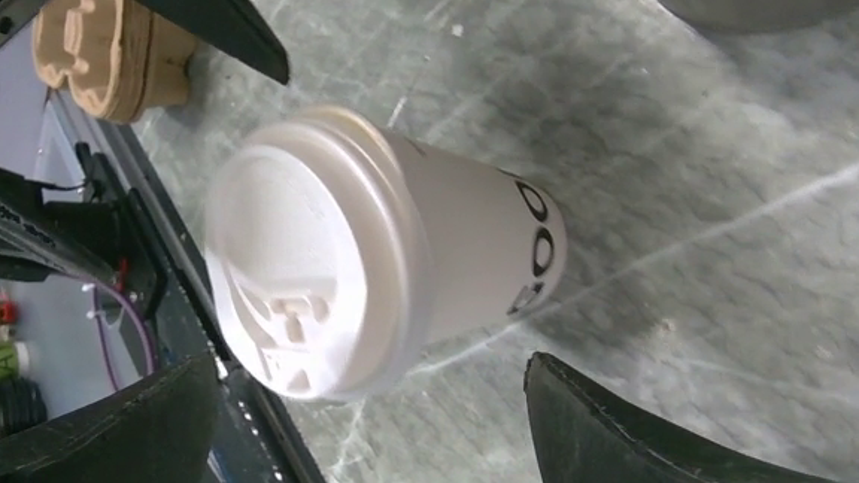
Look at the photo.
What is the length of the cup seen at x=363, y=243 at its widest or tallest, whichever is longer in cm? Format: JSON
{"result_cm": 10.9}
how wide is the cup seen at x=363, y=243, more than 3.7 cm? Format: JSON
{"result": true}
